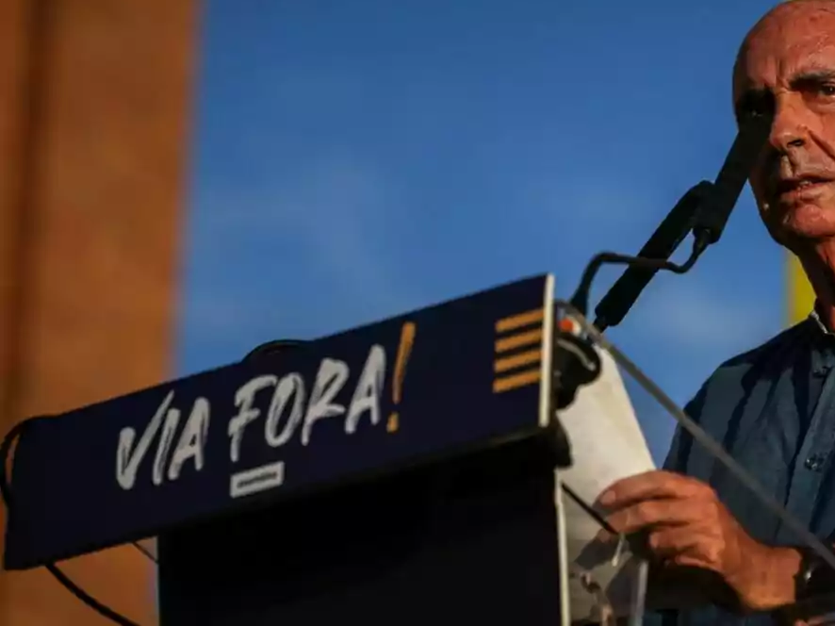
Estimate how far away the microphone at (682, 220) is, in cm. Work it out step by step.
Edges: (574, 307), (771, 120)
Actual size parallel to the image plane ≈ 22.3 cm
Size in the image = √((771 − 574)² + (307 − 120)²) = 272 px
Focal length ≈ 7120 px
Depth = focal length × actual size ÷ size in the image = 7120 × 22.3 ÷ 272 = 583.7 cm
